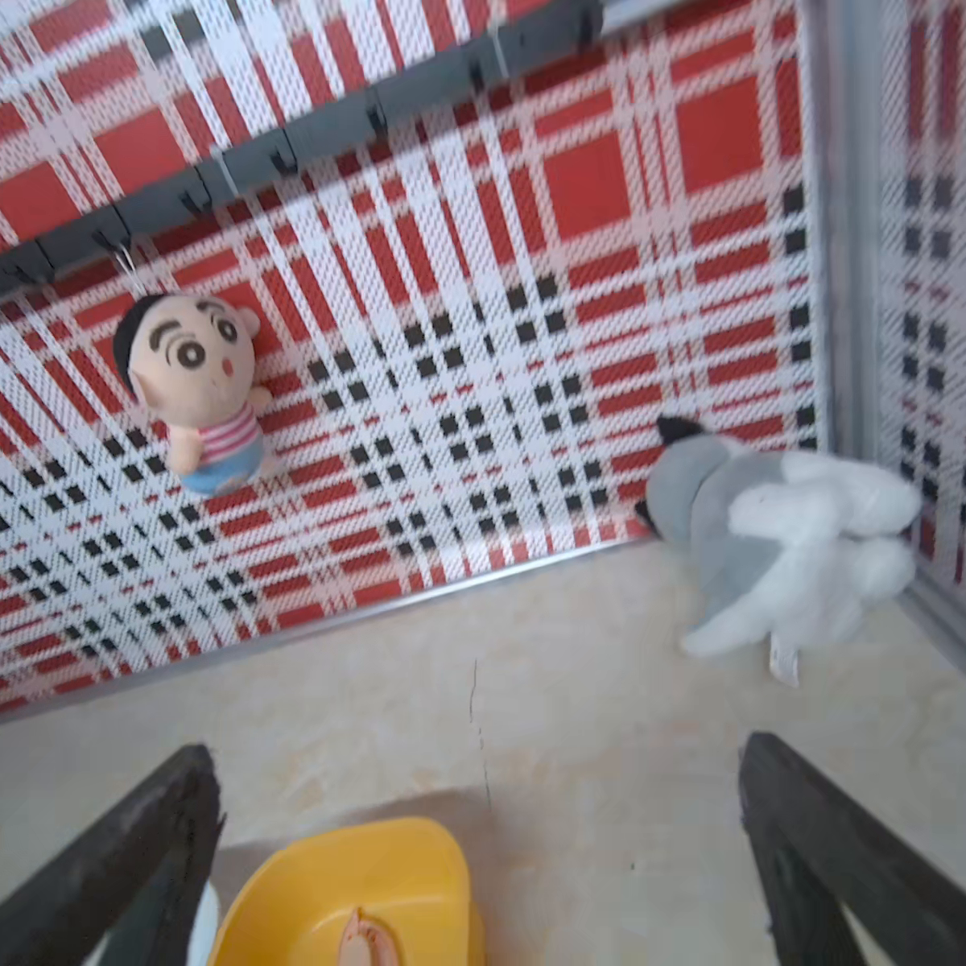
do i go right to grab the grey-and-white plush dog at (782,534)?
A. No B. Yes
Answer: B. Yes
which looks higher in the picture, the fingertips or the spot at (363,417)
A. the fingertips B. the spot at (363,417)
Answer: B. the spot at (363,417)
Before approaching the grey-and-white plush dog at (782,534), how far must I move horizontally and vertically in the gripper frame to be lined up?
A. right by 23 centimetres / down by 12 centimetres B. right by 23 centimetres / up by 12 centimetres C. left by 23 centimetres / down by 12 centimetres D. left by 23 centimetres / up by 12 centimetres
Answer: A. right by 23 centimetres / down by 12 centimetres
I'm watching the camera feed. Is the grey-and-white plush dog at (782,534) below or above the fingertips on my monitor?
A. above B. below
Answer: A. above
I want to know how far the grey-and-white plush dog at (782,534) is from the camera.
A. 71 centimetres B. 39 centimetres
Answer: B. 39 centimetres
